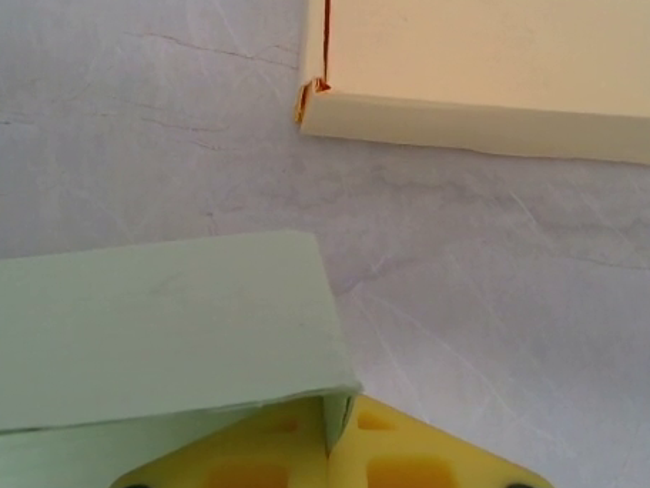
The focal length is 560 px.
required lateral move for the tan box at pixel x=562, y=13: Right.
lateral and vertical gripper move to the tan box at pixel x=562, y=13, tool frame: 7cm right, 5cm up.
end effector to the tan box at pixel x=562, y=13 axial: 12cm.
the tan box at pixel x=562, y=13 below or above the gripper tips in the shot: Above.
